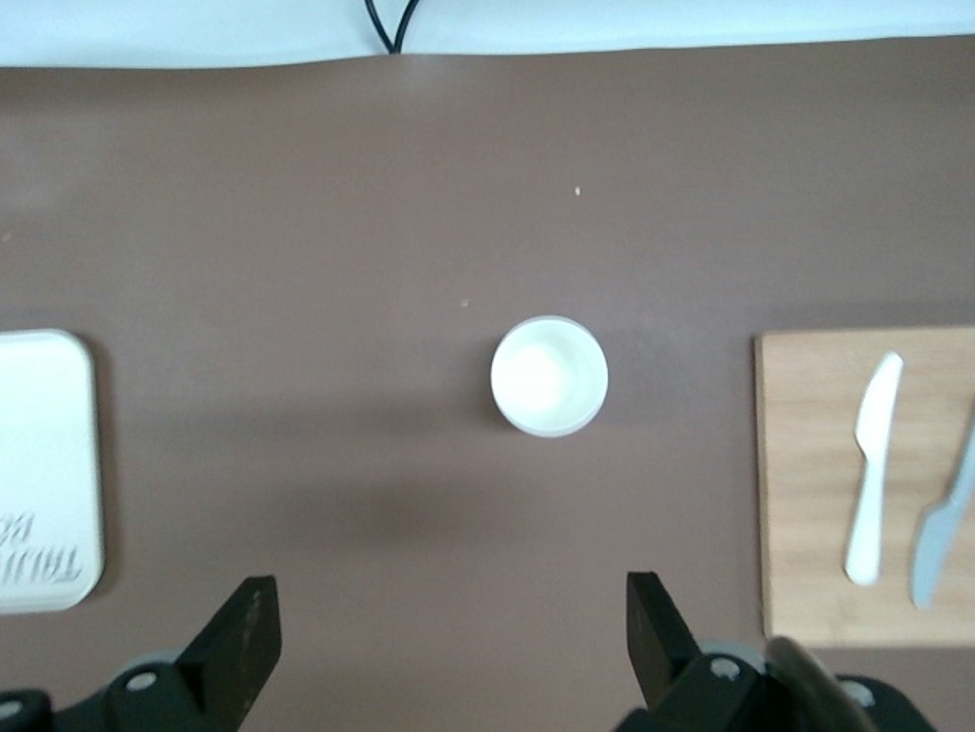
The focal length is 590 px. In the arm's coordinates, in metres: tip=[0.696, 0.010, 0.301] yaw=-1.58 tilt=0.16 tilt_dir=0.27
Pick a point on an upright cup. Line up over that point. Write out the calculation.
Upright cup: at (547, 377)
Where the gripper would land: (491, 458)
Gap right in the image: about 0.044 m
Gap up in the image: about 0.063 m
Image right, in the arm's axes = (cos(yaw), sin(yaw)) = (cos(-1.58), sin(-1.58)) = (-0.009, -1.000)
Image up, in the arm's axes = (-sin(yaw), cos(yaw)) = (1.000, -0.009)
Move = gap right * image right + gap up * image up = 0.044 * (-0.009, -1.000) + 0.063 * (1.000, -0.009) = (0.063, -0.045) m
Target = tip + move = (0.696, 0.010) + (0.063, -0.045) = (0.759, -0.035) m
Distance to move = sqrt(0.063^2 + (-0.045)^2) = 0.077 m
Lined up before the move (within 0.02 m)? 0.077 >= 0.02, so no
